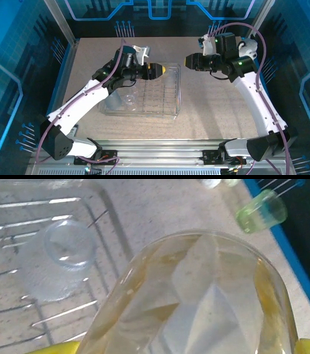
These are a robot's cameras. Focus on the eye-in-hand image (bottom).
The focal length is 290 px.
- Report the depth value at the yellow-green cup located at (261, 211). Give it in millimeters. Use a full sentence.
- The distance between the lens and the yellow-green cup located at (261, 211) is 577 millimeters.
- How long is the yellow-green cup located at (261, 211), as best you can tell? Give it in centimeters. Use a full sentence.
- The actual length of the yellow-green cup located at (261, 211) is close to 10 centimeters.
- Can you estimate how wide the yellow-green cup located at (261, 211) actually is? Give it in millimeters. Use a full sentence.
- The yellow-green cup located at (261, 211) is roughly 66 millimeters across.
